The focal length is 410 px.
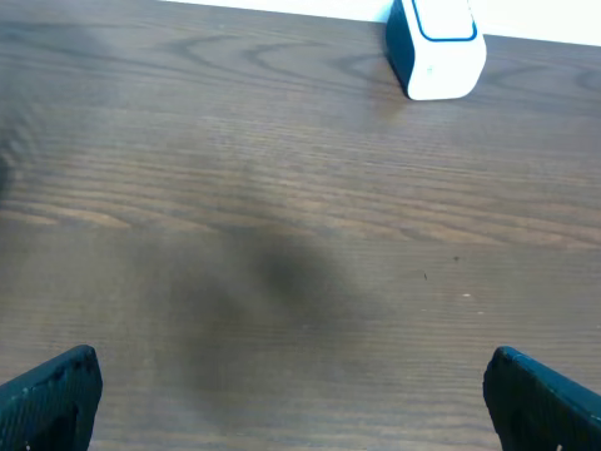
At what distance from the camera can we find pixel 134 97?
0.428m

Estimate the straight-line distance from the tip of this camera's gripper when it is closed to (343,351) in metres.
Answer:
0.230

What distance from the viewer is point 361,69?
0.502 meters

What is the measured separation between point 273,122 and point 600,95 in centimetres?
44.1

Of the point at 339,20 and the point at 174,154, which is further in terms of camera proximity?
the point at 339,20

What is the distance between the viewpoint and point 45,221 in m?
0.337

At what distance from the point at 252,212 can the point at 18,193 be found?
0.205m

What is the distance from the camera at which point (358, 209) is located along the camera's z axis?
15.28 inches

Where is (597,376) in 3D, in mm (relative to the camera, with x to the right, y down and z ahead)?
(240, 122, 331)

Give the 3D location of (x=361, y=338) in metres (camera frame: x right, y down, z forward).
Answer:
(0.048, 0.089, 0.321)

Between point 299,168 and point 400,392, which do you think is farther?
point 299,168

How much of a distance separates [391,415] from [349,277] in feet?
0.361

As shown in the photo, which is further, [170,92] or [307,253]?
[170,92]

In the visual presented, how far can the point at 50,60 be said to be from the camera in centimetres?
44.0

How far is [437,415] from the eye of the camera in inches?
11.72

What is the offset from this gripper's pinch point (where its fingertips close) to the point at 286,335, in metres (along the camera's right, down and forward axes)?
(-0.008, 0.051, 0.219)

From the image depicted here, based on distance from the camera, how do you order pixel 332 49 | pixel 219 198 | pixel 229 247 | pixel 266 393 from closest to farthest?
pixel 266 393
pixel 229 247
pixel 219 198
pixel 332 49

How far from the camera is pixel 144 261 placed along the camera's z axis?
0.330 m

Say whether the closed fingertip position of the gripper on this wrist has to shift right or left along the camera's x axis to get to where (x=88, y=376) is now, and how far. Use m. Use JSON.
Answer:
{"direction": "left", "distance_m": 0.047}

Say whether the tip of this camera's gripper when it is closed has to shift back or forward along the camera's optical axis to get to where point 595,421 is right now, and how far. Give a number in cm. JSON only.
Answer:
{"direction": "back", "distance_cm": 3.2}

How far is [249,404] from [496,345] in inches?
8.01

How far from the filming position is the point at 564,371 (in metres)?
0.329

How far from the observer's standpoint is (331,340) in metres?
0.317

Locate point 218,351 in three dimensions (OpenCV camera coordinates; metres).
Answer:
(-0.061, 0.093, 0.300)

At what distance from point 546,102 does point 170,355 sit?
527 millimetres

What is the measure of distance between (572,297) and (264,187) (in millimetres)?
297

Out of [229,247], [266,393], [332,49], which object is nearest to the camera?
[266,393]
